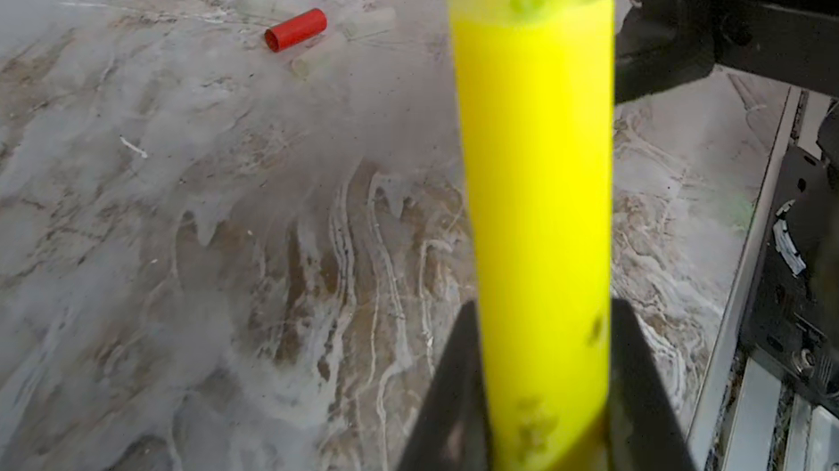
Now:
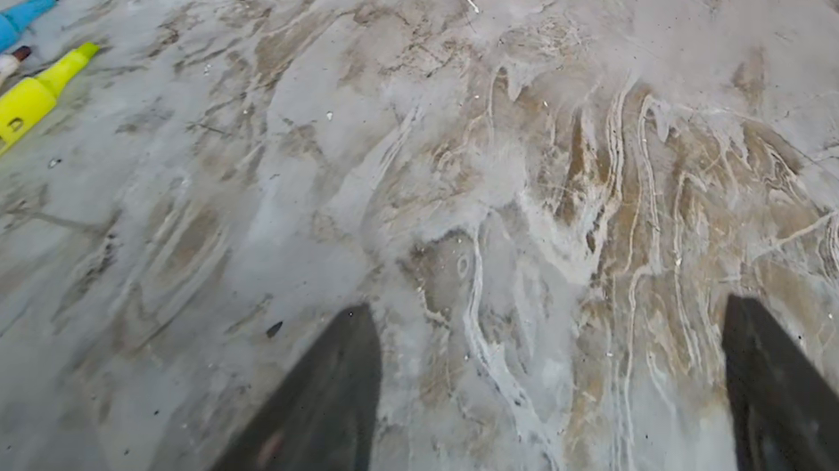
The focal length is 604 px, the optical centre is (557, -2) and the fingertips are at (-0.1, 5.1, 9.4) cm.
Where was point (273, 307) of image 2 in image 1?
out of view
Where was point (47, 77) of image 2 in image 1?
out of view
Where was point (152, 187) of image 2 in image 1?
out of view
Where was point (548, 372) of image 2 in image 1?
out of view
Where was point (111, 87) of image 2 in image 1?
out of view
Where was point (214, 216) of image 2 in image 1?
out of view
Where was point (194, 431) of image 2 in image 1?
out of view
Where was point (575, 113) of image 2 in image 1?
[289, 228]
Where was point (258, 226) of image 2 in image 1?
out of view
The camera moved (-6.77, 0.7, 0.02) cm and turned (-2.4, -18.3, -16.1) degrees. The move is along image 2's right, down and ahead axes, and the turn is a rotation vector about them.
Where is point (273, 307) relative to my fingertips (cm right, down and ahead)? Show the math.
In image 1: out of view, so can't triangulate
Estimated depth: about 23.3 cm
Right of the camera: about -11.0 cm
Down from the camera: about 11.1 cm
From the fingertips = (right, down, depth) - fingertips = (-11.0, 11.1, 23.3) - (-0.1, 5.1, 9.4) = (-10.9, 6.0, 13.9) cm
Between the fingers? no
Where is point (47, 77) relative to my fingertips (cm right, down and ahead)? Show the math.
In image 1: out of view, so can't triangulate
Estimated depth: about 24.4 cm
Right of the camera: about -20.7 cm
Down from the camera: about 3.0 cm
From the fingertips = (right, down, depth) - fingertips = (-20.7, 3.0, 24.4) - (-0.1, 5.1, 9.4) = (-20.6, -2.1, 15.0) cm
Between the fingers? no
